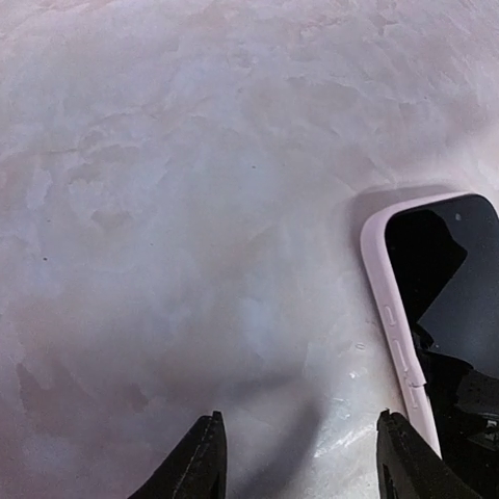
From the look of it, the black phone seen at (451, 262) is 5.1 inches from the camera.
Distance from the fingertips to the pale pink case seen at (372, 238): 2.6 inches.
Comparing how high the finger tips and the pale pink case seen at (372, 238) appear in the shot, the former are lower.
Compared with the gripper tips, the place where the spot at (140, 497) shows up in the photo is lower.
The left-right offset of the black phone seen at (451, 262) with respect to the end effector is 2.3 inches right.
